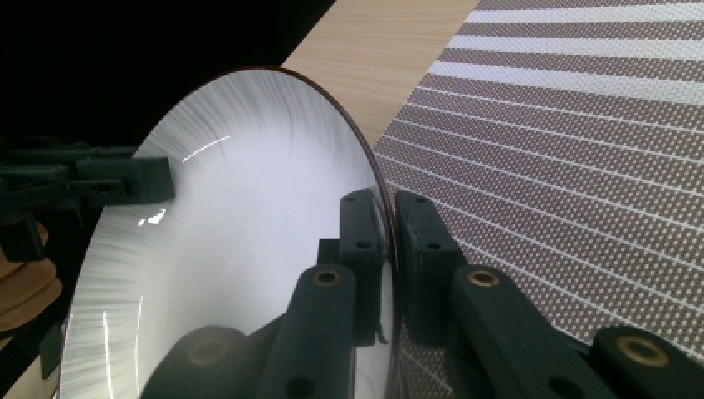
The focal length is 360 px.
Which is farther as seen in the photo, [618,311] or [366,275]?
[618,311]

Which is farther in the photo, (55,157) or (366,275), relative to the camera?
(55,157)

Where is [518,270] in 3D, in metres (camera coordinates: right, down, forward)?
(0.065, 0.028, 0.138)

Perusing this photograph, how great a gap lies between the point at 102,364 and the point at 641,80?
0.905 ft

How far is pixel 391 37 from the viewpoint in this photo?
268mm

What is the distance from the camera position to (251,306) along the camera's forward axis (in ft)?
0.55

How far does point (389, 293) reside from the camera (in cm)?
8.5

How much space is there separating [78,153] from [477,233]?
213 millimetres

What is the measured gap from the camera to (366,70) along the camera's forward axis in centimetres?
26.2

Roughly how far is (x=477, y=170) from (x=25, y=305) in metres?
0.26

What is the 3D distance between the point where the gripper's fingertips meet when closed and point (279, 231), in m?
0.07

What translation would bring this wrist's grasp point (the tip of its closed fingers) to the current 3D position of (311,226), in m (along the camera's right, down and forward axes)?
(-0.026, 0.006, 0.046)

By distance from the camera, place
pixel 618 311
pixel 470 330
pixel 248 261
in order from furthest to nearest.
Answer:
pixel 248 261, pixel 618 311, pixel 470 330

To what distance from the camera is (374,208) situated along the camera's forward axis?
9.9 centimetres

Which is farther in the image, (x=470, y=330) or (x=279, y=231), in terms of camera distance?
(x=279, y=231)

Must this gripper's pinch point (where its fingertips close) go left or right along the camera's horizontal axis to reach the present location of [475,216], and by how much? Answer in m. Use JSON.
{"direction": "right", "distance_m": 0.046}

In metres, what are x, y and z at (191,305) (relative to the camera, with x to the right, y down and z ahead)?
(-0.080, 0.053, 0.180)

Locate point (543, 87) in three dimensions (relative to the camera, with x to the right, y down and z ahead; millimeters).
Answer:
(95, -55, 176)

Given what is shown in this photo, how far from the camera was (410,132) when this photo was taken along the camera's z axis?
0.21 m

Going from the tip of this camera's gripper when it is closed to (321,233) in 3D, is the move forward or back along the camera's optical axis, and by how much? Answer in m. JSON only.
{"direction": "forward", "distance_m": 0.041}

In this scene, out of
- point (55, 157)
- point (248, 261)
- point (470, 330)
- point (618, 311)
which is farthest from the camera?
point (55, 157)

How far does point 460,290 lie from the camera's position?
0.219ft

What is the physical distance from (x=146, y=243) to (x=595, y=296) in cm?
20.1

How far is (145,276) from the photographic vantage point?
0.19 meters

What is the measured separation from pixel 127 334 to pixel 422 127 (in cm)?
18.8

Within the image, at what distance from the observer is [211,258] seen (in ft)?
0.59

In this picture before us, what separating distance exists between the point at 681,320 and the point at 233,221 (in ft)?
0.57
